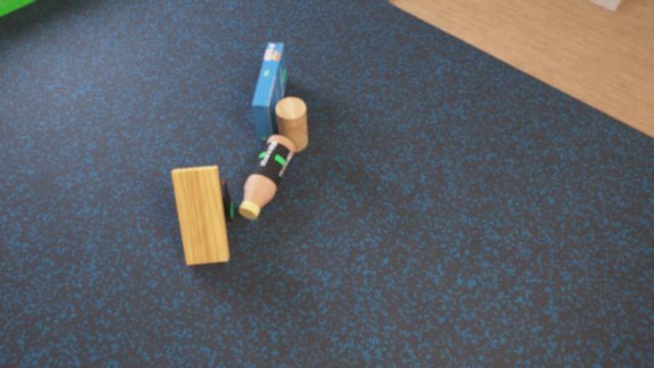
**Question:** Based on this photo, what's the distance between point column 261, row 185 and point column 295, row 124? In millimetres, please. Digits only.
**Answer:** 121

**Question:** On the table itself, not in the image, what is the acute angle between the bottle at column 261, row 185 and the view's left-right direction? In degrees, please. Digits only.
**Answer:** 72

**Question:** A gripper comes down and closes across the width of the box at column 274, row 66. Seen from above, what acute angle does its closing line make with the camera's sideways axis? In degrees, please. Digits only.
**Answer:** 5

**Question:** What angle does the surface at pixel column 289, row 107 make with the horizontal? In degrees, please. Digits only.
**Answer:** 0

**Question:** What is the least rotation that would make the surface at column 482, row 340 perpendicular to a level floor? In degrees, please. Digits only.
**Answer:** 90

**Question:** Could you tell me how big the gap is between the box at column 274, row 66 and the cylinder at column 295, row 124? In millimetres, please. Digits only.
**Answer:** 11

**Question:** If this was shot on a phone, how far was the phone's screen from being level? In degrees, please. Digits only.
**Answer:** 35

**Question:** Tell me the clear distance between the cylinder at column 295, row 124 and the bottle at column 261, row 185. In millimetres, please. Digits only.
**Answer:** 8

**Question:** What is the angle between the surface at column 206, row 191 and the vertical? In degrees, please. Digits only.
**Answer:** 40

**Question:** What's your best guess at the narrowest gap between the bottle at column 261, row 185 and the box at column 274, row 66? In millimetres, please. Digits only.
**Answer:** 23

